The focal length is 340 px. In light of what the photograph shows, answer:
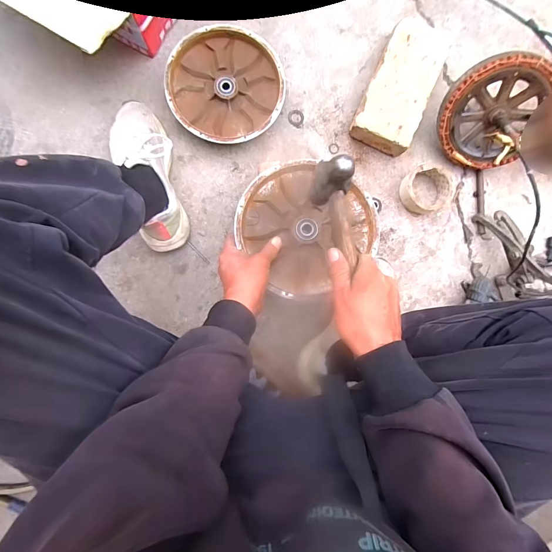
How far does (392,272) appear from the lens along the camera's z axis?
645 millimetres

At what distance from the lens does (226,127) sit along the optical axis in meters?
0.636

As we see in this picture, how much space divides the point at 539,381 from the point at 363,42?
27.12 inches

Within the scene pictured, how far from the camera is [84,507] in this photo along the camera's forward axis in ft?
0.725

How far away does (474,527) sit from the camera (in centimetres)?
26.9

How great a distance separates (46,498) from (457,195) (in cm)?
77.2

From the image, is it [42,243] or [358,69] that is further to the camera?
[358,69]

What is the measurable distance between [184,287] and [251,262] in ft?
0.751

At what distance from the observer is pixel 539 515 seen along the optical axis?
2.428 feet

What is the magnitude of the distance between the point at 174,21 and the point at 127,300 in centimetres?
54.4

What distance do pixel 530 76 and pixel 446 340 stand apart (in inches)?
19.09

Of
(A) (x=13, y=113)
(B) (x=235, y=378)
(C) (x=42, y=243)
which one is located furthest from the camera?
(A) (x=13, y=113)

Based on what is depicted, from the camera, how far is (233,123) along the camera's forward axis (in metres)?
0.638

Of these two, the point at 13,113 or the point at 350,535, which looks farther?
the point at 13,113

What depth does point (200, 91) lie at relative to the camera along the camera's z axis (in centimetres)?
63.6

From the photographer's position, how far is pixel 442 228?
0.693 meters

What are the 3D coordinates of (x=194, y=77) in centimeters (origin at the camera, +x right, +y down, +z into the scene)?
(-15.2, -37.1, 63.3)

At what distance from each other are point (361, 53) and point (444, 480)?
0.743 metres

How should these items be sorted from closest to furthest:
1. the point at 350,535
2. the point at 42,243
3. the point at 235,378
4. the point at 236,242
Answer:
the point at 350,535 < the point at 42,243 < the point at 235,378 < the point at 236,242

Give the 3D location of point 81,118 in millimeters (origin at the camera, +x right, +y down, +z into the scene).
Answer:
(-372, -300, 648)

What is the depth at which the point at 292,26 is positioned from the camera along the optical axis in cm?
68.3

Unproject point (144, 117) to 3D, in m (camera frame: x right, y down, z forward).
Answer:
(-0.236, -0.285, 0.611)

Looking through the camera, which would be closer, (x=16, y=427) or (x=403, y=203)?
(x=16, y=427)
